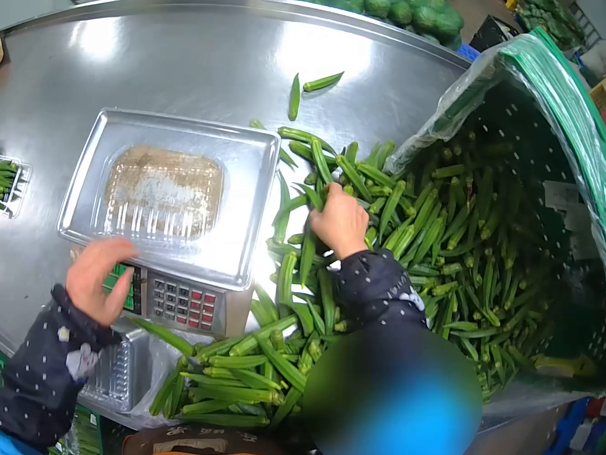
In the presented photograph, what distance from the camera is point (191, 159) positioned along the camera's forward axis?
15.75 inches

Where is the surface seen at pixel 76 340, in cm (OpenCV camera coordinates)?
(-21.6, 12.0, 19.4)

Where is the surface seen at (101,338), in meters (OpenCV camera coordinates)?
(-0.208, 0.127, 0.227)

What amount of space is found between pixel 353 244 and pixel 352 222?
0.034 meters

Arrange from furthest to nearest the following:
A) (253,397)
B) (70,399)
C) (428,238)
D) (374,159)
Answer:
(374,159) > (428,238) > (253,397) > (70,399)

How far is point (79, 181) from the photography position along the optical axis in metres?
0.354

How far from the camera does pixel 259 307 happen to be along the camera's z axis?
47.4 cm

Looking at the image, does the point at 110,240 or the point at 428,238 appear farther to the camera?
the point at 428,238

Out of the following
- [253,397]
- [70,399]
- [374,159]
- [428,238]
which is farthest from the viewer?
[374,159]

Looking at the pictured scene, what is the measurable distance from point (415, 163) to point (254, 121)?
1.088 ft

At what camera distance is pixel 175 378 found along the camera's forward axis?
403 mm

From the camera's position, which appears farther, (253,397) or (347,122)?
(347,122)

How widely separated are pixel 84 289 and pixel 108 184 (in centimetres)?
22.6

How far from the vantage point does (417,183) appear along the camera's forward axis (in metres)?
0.532

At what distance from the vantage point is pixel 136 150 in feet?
1.261

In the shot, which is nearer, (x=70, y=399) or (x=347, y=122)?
(x=70, y=399)

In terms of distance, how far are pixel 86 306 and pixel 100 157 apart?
0.931 ft

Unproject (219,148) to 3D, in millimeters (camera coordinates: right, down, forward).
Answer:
(-128, -122, 410)

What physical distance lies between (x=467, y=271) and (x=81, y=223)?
2.359 feet

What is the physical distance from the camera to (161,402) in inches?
15.14

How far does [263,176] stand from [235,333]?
0.257 metres

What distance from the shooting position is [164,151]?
39.4cm

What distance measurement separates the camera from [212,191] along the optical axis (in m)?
0.396
